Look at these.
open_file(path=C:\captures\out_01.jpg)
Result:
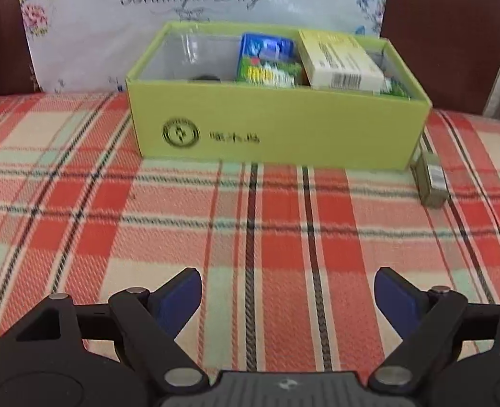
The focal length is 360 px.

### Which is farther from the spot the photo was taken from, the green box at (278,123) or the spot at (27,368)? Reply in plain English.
Comparing how far the green box at (278,123) and the spot at (27,368) are from the camera, the farther is the green box at (278,123).

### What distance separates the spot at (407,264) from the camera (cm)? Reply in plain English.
Relative to the camera, the spot at (407,264) sits at a depth of 27.3 centimeters.

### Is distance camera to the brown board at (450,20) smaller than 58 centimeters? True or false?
True

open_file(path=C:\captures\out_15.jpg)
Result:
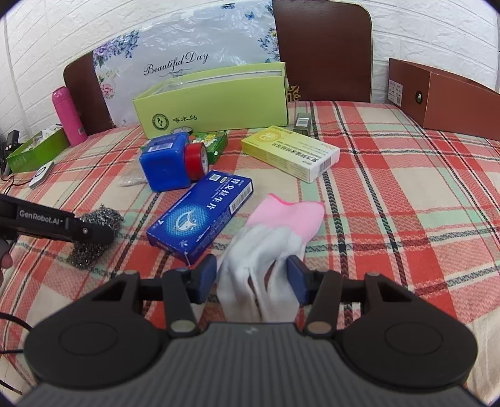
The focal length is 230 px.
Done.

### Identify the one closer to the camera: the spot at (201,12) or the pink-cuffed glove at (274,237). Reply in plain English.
Checking the spot at (201,12) against the pink-cuffed glove at (274,237), the one with less depth is the pink-cuffed glove at (274,237).

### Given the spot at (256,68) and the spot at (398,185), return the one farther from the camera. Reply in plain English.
Between the spot at (256,68) and the spot at (398,185), the more distant from the lens is the spot at (256,68).

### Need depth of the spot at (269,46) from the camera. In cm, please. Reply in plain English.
Looking through the camera, the spot at (269,46) is about 41.1 centimeters away.

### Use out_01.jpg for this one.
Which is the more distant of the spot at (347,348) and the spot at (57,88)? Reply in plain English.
Of the spot at (347,348) and the spot at (57,88), the more remote from the camera is the spot at (57,88).

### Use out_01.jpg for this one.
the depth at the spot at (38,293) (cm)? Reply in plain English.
The spot at (38,293) sits 23.8 centimeters from the camera.

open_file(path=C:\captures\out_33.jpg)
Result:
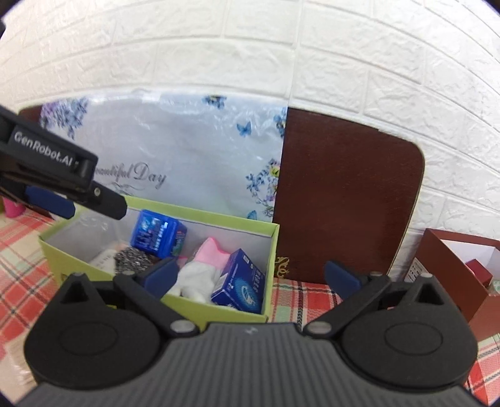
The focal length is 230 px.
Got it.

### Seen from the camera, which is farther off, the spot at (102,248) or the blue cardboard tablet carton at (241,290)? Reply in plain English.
Of the spot at (102,248) and the blue cardboard tablet carton at (241,290), the one farther from the camera is the spot at (102,248).

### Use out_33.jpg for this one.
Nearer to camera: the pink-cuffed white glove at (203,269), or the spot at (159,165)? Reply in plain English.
Checking the pink-cuffed white glove at (203,269) against the spot at (159,165), the one with less depth is the pink-cuffed white glove at (203,269).

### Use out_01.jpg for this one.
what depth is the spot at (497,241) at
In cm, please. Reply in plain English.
From the look of it, the spot at (497,241) is 29.0 centimeters from the camera.

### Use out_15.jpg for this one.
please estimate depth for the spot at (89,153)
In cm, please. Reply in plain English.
The spot at (89,153) appears at a camera distance of 44.3 centimeters.

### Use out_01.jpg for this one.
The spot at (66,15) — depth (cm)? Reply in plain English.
The range from the camera to the spot at (66,15) is 37.2 centimeters.

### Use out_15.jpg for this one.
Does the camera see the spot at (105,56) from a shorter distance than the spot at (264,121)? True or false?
False

